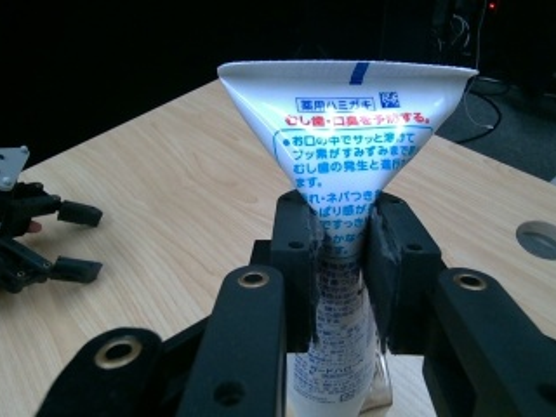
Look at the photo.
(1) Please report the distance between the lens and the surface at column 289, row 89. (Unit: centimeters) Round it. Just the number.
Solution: 9
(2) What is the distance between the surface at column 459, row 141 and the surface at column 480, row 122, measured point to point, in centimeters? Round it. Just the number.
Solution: 18
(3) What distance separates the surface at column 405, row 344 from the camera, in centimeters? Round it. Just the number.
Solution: 8
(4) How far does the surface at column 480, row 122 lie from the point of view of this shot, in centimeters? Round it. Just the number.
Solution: 152
